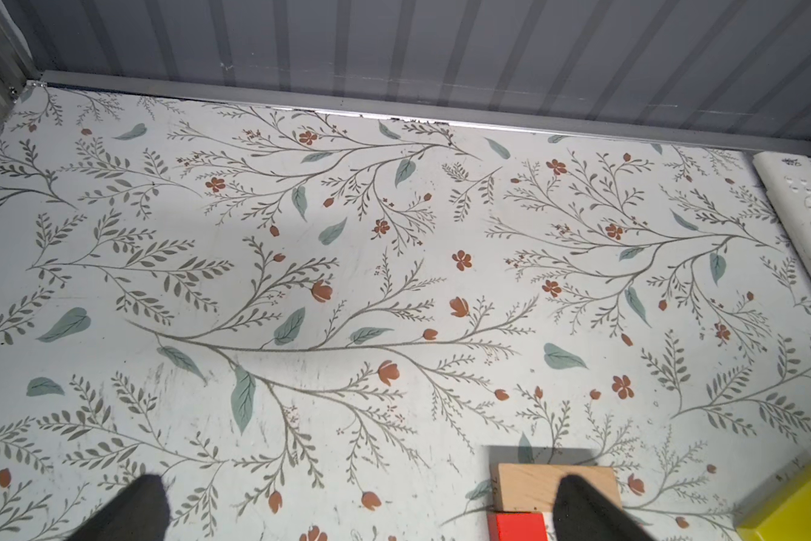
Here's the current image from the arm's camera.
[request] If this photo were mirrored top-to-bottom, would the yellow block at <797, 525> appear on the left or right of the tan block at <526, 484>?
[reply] Right
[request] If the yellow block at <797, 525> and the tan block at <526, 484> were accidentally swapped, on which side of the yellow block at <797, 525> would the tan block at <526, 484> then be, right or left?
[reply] Right
